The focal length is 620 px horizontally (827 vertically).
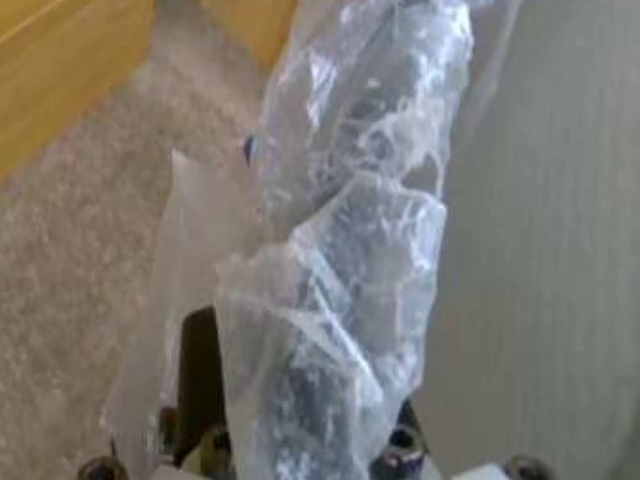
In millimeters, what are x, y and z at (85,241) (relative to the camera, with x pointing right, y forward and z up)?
(-155, 393, -1)

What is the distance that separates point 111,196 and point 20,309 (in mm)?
93

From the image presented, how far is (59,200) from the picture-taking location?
400 mm

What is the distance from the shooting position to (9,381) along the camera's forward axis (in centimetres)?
32.9

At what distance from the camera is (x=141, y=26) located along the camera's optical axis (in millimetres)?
465

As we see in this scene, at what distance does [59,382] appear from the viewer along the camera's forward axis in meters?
0.340

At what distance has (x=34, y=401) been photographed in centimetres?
32.9

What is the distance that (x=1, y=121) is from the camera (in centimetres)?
36.2

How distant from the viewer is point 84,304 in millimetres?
371

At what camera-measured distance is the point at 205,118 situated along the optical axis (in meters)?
0.489

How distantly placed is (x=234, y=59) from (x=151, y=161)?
0.415 ft

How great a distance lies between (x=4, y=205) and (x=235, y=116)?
0.634 ft

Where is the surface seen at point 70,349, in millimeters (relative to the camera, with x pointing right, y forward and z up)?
(-150, 353, -49)

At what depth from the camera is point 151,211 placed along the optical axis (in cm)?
42.5

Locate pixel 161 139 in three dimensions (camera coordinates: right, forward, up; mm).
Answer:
(-120, 462, 57)
